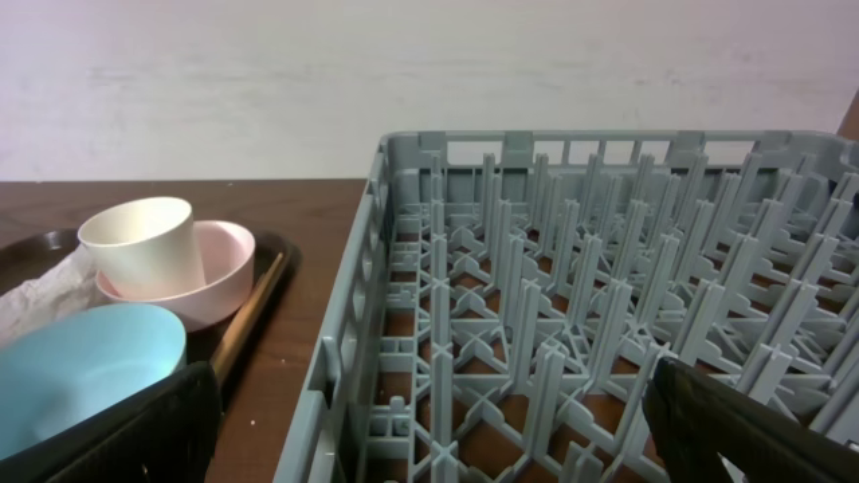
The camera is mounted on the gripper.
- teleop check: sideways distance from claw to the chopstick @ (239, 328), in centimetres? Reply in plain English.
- Measured left/right from the fingertips, the chopstick @ (239, 328) sits 14.2 centimetres left.
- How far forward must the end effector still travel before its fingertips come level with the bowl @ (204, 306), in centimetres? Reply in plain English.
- In the pointing direction, the distance still to close between the jaws and the bowl @ (204, 306) is 20.4 centimetres.
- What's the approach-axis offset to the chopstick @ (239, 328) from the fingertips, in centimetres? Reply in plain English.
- In the gripper's forward direction, the gap from the tips to the chopstick @ (239, 328) measures 19.8 centimetres.
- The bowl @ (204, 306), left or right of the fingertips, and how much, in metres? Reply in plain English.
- With respect to the gripper tips, the lateral displacement of the bowl @ (204, 306) is 0.168 metres left.
